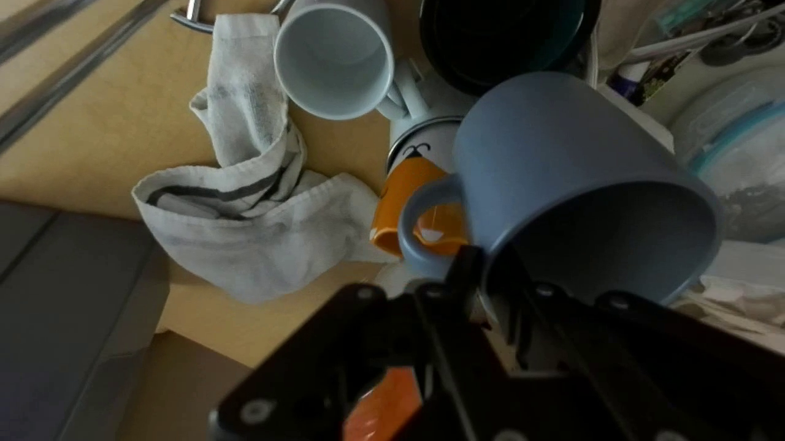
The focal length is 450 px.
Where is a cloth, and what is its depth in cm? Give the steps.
Pixel: (276, 239)
Edges: (142, 218), (299, 131)
Size in pixels = √((299 − 142)² + (218 − 131)²) = 179 px
Physical size ≈ 16.9 cm
Distance from the camera = focal length × physical size / size in pixels = 450 × 16.9 / 179 = 42.5 cm
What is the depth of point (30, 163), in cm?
43.4
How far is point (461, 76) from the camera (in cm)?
29.6
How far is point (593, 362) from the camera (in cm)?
8.5
